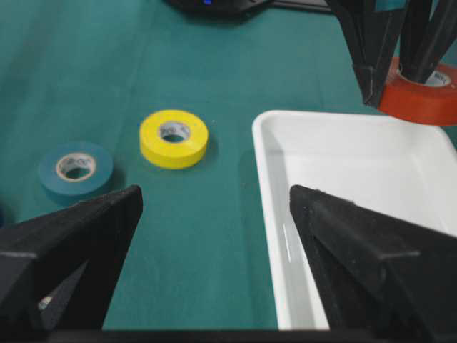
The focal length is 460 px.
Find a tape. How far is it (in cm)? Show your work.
Position in the image: (173, 136)
Edge pixels: (139, 139), (208, 139)
Size in pixels = 208 − 139 = 69 px
True size ≈ 7.1 cm
Distance = focal length × true size / size in pixels = 460 × 7.1 / 69 = 47.3 cm
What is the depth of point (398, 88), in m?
0.279
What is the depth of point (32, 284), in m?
0.084
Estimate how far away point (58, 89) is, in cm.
54.3
